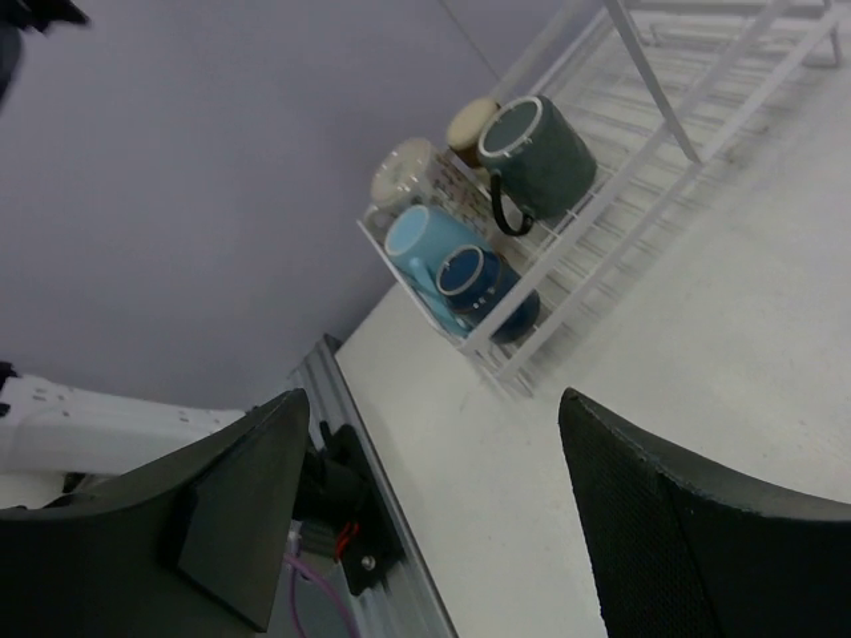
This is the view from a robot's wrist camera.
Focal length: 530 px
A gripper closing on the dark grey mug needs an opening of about 0.090 m.
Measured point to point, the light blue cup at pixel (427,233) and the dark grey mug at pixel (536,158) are 0.118 m apart.
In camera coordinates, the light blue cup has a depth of 0.472 m.
